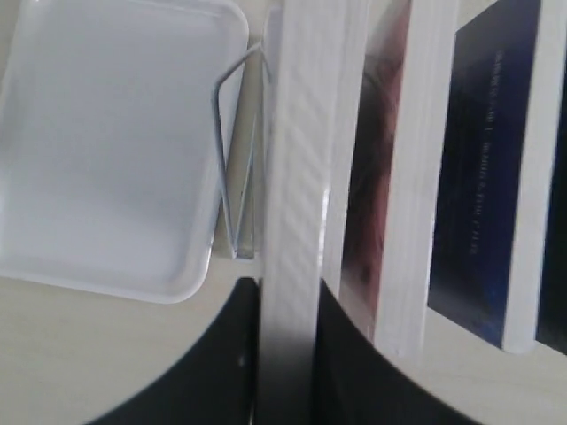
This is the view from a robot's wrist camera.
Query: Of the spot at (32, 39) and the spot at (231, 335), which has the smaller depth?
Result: The spot at (231, 335).
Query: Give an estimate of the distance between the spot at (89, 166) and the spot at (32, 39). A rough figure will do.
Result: Approx. 12 centimeters.
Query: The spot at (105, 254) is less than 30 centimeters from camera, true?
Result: No.
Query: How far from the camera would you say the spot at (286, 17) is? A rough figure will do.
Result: Approx. 8 centimeters.
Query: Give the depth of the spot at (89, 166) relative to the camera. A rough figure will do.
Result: Approx. 37 centimeters.
